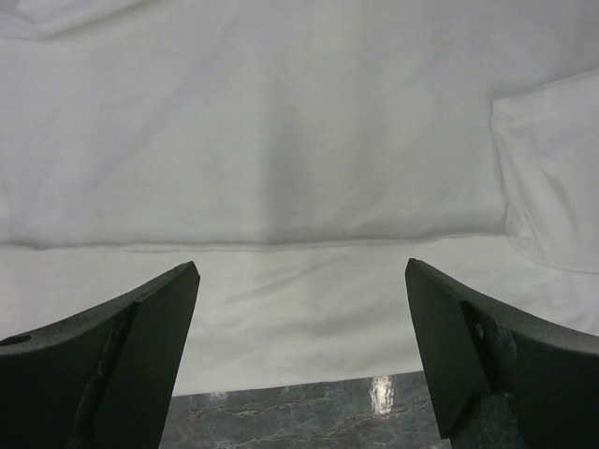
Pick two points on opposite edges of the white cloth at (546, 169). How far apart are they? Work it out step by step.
Real span: about 13.8 cm
Opposite edges: (546, 86), (546, 263)
Span in pixels = 263 - 86 = 177 px
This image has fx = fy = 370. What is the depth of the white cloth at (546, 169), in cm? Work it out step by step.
Distance = focal length * real span / span in pixels = 370 * 13.8 / 177 = 28.8 cm
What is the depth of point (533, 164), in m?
0.28
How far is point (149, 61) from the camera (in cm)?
27.1
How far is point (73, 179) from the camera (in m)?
0.27
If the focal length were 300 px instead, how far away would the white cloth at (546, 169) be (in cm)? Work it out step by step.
Distance = focal length * real span / span in pixels = 300 * 13.8 / 177 = 23.4 cm
